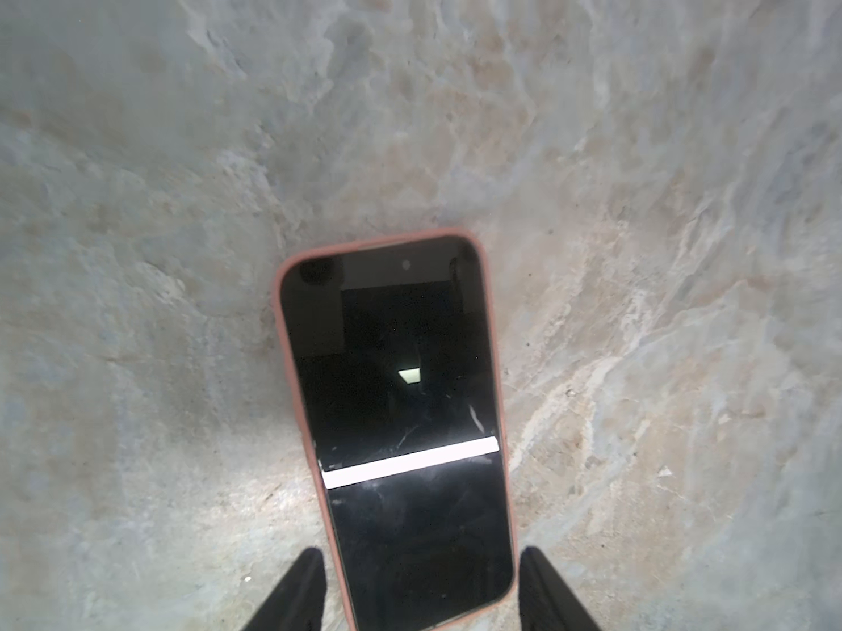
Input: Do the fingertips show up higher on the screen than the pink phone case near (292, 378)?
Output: no
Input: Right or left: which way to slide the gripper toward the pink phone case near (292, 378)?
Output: left
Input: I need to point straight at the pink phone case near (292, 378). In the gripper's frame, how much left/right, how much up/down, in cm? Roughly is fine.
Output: left by 4, up by 2
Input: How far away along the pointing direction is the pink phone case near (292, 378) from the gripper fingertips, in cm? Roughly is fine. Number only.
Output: 5
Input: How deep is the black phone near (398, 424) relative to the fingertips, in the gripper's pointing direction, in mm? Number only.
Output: 52
